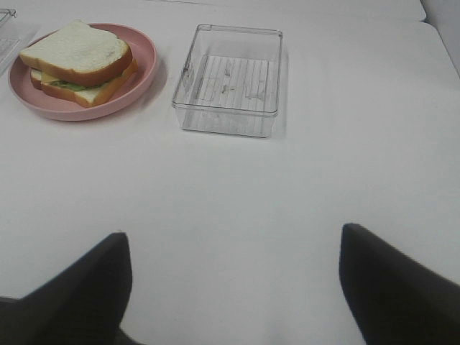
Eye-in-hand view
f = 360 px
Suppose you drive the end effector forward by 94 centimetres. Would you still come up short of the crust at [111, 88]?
no

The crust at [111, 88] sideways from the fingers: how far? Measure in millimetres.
left: 157 millimetres

